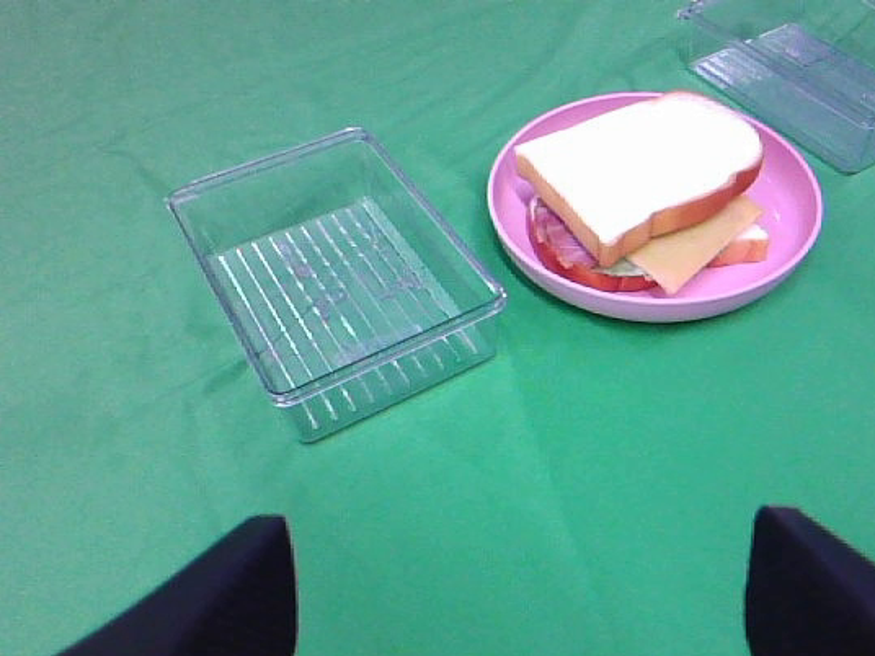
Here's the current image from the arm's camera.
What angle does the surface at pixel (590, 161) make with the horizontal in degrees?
roughly 1 deg
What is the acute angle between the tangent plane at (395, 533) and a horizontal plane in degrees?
roughly 0 deg
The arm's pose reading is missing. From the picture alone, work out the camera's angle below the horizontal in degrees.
roughly 47 deg
